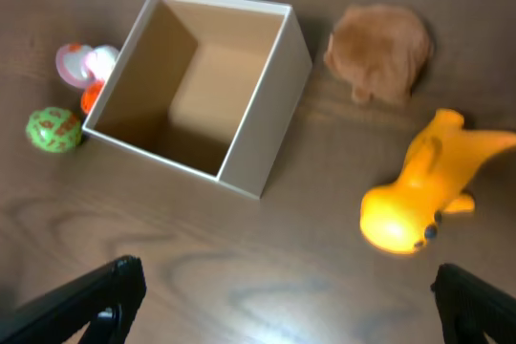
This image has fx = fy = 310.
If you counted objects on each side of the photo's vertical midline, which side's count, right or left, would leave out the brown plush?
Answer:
left
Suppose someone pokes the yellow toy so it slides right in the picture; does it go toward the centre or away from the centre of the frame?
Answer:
away from the centre
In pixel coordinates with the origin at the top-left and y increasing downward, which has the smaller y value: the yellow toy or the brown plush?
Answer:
the brown plush
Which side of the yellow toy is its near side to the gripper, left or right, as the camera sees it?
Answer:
left
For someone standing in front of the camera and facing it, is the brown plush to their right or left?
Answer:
left
